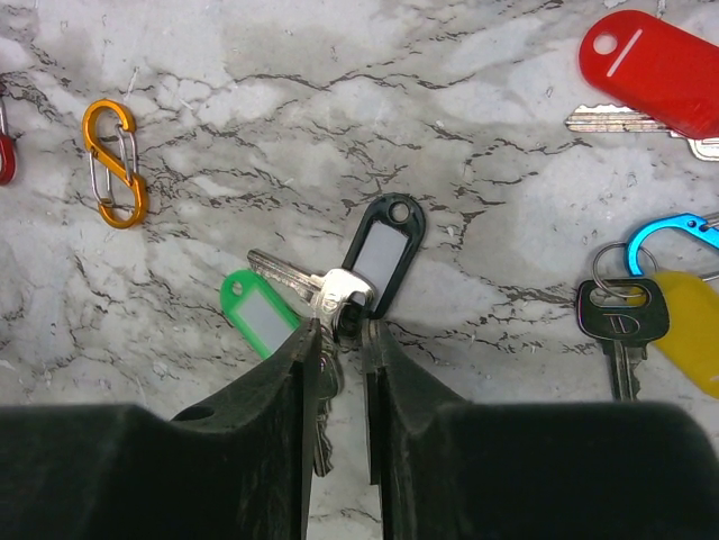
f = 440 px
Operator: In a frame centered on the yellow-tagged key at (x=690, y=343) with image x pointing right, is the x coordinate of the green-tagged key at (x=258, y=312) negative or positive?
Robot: negative
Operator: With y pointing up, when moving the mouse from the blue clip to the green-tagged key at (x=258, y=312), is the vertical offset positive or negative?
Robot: negative
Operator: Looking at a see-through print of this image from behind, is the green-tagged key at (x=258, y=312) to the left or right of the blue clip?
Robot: right
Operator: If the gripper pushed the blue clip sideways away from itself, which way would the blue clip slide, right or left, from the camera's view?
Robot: right
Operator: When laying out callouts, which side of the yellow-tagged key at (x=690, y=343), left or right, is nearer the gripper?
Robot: left
